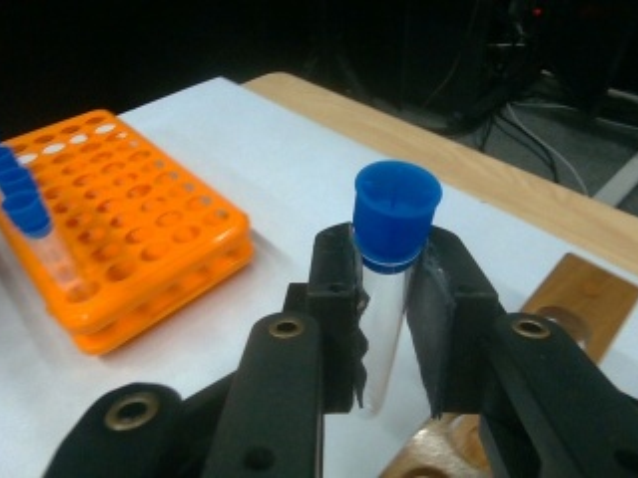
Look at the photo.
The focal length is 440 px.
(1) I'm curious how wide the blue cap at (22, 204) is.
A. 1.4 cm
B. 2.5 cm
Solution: A
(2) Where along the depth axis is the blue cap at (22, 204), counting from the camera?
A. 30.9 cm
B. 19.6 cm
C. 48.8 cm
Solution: B
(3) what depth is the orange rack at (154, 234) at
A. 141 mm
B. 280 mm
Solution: B
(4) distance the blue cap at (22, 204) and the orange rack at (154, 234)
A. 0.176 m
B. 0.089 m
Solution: B
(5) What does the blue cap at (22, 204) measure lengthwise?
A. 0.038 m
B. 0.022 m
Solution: B
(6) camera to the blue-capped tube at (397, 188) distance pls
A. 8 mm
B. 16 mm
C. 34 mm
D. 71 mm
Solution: D
